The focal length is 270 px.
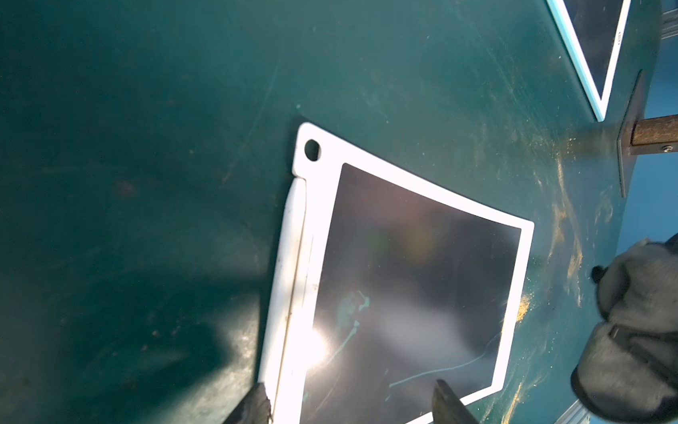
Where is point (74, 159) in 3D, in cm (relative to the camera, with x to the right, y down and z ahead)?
(-7.0, -1.3, 7.6)

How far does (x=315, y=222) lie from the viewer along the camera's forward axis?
4.60 inches

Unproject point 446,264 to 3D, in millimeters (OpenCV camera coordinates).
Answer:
(72, 34, 176)

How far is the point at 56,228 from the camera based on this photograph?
0.244 feet

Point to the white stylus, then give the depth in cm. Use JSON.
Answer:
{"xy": [287, 272], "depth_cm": 11.2}

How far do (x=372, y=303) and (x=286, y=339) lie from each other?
49 millimetres

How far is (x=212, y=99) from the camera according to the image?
0.093 meters

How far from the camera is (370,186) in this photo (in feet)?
0.435

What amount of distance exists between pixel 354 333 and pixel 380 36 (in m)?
0.135

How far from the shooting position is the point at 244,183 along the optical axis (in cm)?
10.0

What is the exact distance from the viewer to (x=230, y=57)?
0.095 meters

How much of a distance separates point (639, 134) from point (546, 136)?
1.130 feet

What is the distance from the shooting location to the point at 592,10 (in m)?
0.269

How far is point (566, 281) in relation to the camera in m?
0.332

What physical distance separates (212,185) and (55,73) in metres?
0.043

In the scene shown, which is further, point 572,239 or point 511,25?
point 572,239

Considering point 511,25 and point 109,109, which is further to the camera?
point 511,25

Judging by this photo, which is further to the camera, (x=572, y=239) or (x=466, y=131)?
(x=572, y=239)
